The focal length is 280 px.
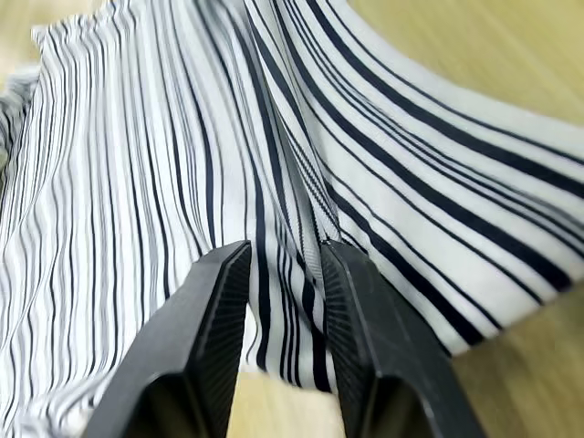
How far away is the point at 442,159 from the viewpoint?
8.8 centimetres

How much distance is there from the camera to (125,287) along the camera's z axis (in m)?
0.149

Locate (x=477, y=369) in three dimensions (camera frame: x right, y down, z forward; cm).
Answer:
(5.2, 3.8, 7.9)

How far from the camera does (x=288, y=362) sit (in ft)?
0.322

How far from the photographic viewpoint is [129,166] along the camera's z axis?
0.168 meters

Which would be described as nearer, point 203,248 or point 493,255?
point 493,255

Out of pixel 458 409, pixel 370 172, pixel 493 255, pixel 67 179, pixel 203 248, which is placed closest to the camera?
pixel 458 409

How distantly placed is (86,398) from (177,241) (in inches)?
3.53

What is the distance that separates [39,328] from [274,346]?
0.518 ft

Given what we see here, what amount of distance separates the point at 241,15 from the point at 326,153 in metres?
0.097

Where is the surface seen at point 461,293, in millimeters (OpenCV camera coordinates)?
(47, 16, 78)

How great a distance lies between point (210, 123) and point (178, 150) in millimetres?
25

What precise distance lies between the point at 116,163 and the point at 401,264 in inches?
7.04

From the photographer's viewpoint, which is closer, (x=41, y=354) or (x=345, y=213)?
(x=345, y=213)

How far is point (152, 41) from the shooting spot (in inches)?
7.18

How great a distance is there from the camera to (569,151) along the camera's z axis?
0.246ft

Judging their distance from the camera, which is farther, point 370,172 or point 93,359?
point 93,359

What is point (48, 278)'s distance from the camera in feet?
0.554

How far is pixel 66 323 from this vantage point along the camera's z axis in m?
0.158

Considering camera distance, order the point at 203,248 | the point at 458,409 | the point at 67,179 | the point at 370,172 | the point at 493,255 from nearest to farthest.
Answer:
the point at 458,409, the point at 493,255, the point at 370,172, the point at 203,248, the point at 67,179

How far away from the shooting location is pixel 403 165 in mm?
93

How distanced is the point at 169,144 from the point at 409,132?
0.420 ft

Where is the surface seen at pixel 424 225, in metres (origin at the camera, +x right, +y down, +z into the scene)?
(0.040, -0.003, 0.085)
